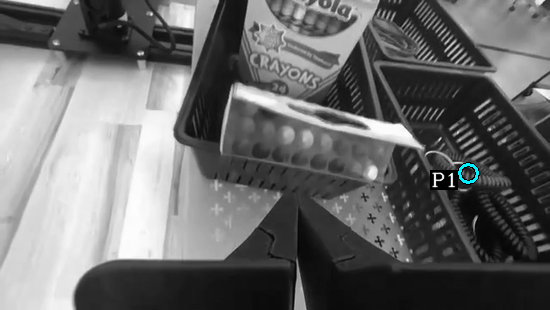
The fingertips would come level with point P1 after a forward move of 0.08m.
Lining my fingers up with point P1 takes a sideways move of 0.13m to the right.
